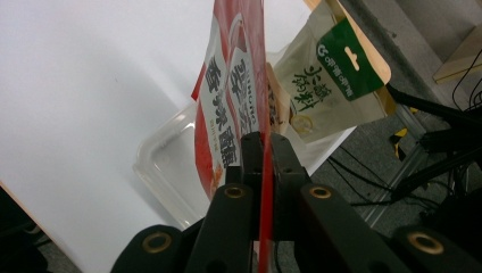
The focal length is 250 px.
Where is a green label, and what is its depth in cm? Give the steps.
Location: (357, 82)
Edges: (328, 32), (363, 94)
Size in the image = √((363 - 328)² + (94 - 32)²) = 71 px
Real size ≈ 7.0 cm
Distance = focal length · real size / size in the image = 250 · 7.0 / 71 = 24.6 cm
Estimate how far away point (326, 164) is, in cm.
113.6
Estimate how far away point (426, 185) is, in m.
1.26
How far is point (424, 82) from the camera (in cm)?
133.4
